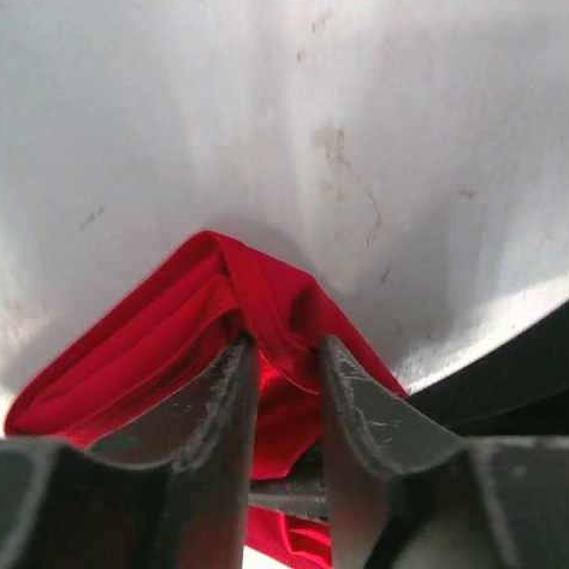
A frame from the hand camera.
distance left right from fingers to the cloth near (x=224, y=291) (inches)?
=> Left by 0.6 inches.
